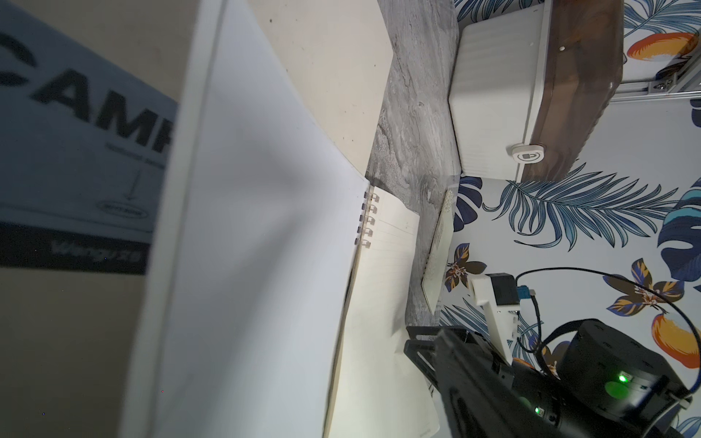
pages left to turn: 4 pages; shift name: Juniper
Q1. If I'm looking through this camera, how far away is the point at 406,64 (inches)?
A1. Estimated at 10.4 inches.

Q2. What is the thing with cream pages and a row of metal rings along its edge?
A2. It is a spiral-bound notebook.

Q3. What distance is the point at 85,193 from the camera at (inches)?
A3. Approximately 2.8 inches.

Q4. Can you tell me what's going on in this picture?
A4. A sideways close-up shows notebooks on a grey wood-look surface, with a black robotic device with green lights, a white bin with a brown lid, and a wall patterned with leaves and fruit.

Q5. Which is at a greater distance from the camera, the point at 627,138 or the point at 378,169?
A5. The point at 627,138.

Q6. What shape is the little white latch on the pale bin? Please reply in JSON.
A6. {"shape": "oval"}

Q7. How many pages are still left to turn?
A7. There are 4 pages left to turn.

Q8. Does the gap between the lens and the CAMP label at 76,132 exceed 1 inch? (Y/N)
A8. Y.

